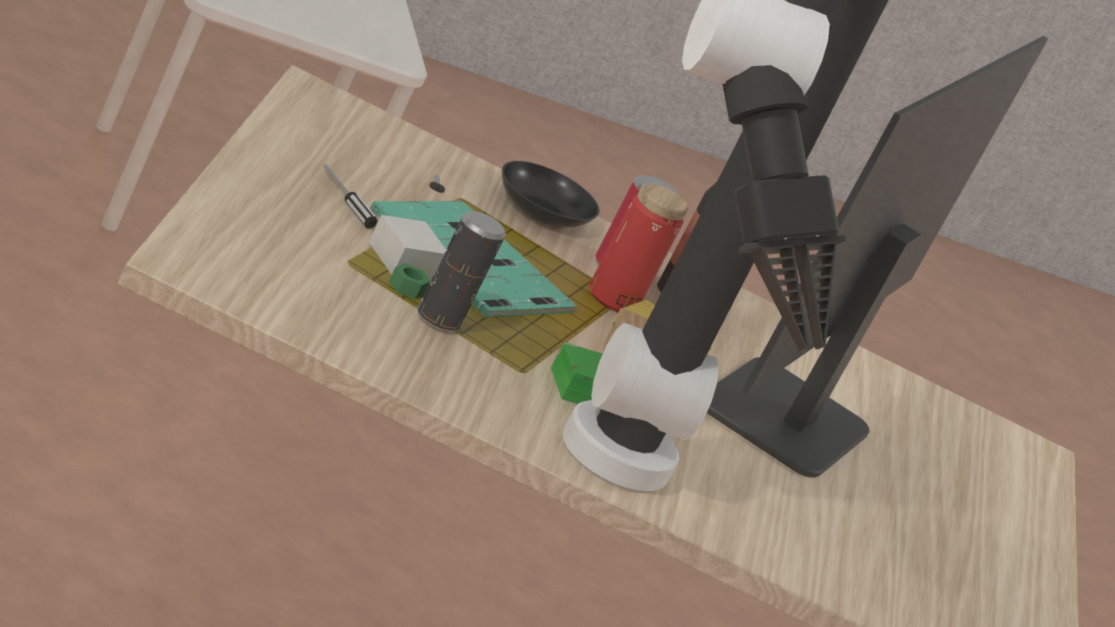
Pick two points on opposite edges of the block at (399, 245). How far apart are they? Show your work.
Actual size ≈ 9.2 cm
Edges: (369, 241), (443, 253)
Size in the image = sqrt((443 - 369)^2 + (253 - 241)^2) = 75 px
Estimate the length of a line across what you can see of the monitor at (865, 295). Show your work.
Actual size ≈ 59.3 cm
Edges: (764, 451), (1033, 40)
Size in the image = sqrt((1033 - 764)^2 + (451 - 40)^2) = 491 px
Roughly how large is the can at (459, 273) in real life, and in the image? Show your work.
Actual size ≈ 14.2 cm
Edges: (433, 328), (488, 216)
Size in the image = sqrt((488 - 433)^2 + (328 - 216)^2) = 125 px
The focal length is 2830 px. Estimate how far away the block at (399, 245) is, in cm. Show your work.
Distance = focal length * actual size / size in the image = 2830 * 9.2 / 75 = 347.1 cm
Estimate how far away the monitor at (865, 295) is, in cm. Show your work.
Distance = focal length * actual size / size in the image = 2830 * 59.3 / 491 = 341.8 cm
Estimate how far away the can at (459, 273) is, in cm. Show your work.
Distance = focal length * actual size / size in the image = 2830 * 14.2 / 125 = 321.5 cm
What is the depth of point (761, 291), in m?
5.926
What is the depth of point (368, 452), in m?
4.621
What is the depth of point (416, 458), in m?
4.673
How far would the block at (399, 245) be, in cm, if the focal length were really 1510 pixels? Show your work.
Distance = focal length * actual size / size in the image = 1510 * 9.2 / 75 = 185.2 cm
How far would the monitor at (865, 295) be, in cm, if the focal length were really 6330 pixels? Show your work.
Distance = focal length * actual size / size in the image = 6330 * 59.3 / 491 = 764.5 cm
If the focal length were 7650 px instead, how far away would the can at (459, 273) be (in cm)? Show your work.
Distance = focal length * actual size / size in the image = 7650 * 14.2 / 125 = 869.0 cm
